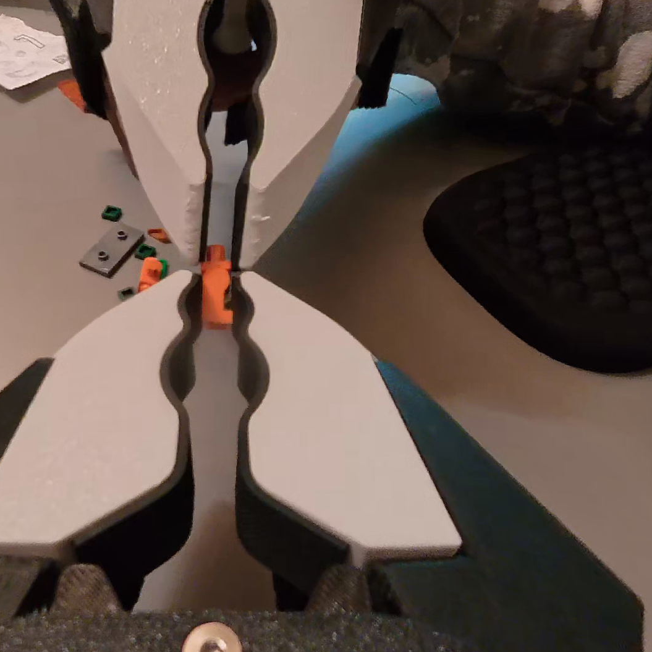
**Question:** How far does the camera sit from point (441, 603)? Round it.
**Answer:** 6 cm.

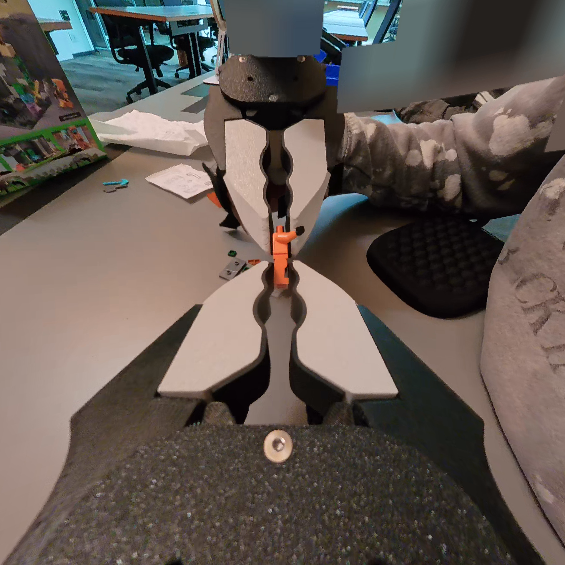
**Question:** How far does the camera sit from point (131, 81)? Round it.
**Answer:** 341 cm.

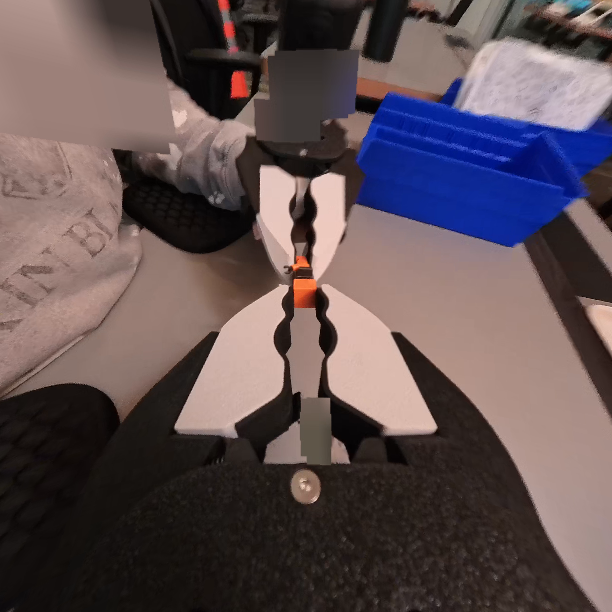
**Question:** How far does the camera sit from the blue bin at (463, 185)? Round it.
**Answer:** 35 cm.

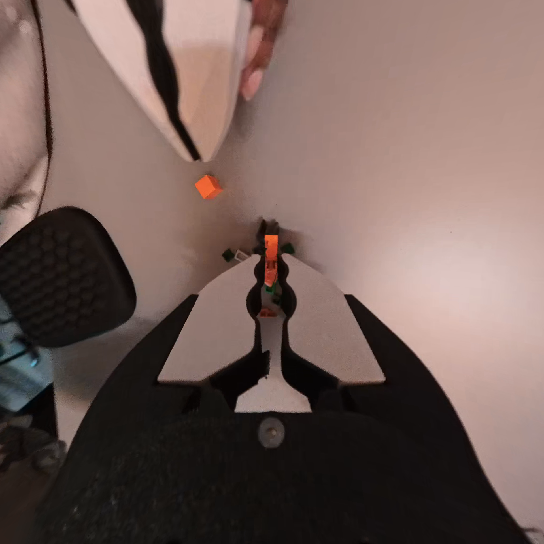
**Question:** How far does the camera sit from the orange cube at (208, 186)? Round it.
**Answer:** 16 cm.

